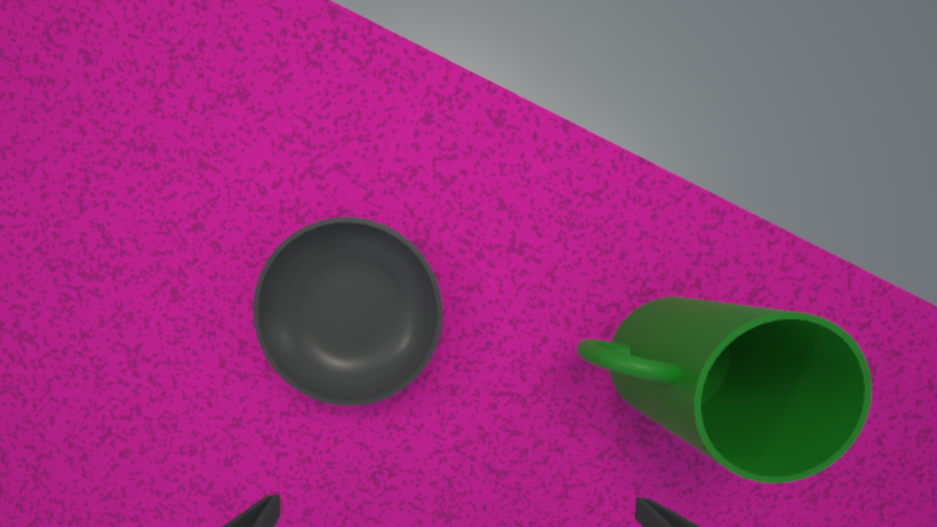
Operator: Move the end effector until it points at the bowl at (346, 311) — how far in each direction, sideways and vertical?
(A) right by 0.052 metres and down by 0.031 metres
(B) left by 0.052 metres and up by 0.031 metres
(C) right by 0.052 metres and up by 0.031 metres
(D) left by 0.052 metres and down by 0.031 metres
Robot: (B) left by 0.052 metres and up by 0.031 metres
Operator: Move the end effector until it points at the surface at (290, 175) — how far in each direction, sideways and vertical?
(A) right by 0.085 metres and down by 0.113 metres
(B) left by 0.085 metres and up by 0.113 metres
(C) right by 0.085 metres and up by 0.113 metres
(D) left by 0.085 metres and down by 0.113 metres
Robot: (B) left by 0.085 metres and up by 0.113 metres
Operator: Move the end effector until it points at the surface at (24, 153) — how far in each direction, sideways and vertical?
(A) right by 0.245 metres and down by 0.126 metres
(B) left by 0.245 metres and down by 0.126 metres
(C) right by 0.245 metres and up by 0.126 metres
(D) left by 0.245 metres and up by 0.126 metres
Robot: (D) left by 0.245 metres and up by 0.126 metres
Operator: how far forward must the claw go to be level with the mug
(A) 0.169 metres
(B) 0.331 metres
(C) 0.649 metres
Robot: (A) 0.169 metres
